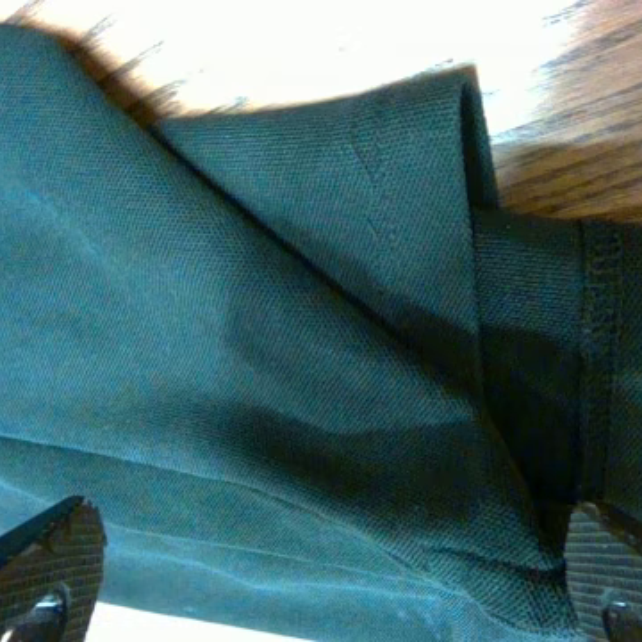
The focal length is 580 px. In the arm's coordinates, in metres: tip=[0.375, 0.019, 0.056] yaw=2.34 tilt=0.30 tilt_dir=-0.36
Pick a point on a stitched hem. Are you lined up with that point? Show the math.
Stitched hem: at (598, 357)
Where the gripper would land: (385, 378)
Offset right in the picture ≈ 0.043 m
Offset up in the picture ≈ 0.011 m
Picture right, in the arm's axes = (cos(yaw), sin(yaw)) = (cos(2.34), sin(2.34)) = (-0.696, 0.718)
Picture up, in the arm's axes = (-sin(yaw), cos(yaw)) = (-0.718, -0.696)
Move = offset right × picture right + offset up × picture up = 0.043 × (-0.696, 0.718) + 0.011 × (-0.718, -0.696) = (-0.038, 0.023) m
Goal = tip + move = (0.375, 0.019) + (-0.038, 0.023) = (0.337, 0.042) m
Distance to move = √((-0.038)² + 0.023²) = 0.044 m
Lined up (within 0.02 m)? 0.044 ≥ 0.02, so no
